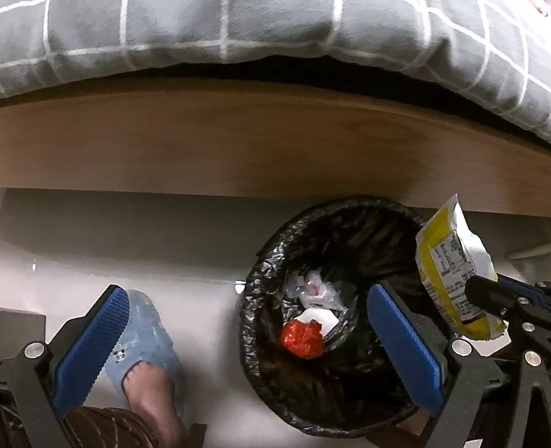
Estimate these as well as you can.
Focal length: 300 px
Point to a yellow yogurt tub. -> No yellow yogurt tub in view, so I can't say.
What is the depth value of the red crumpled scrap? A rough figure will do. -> Roughly 0.49 meters from the viewpoint.
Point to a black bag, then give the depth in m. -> <264, 277>, 0.29 meters
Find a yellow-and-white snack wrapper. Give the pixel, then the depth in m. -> <450, 272>, 0.19 meters
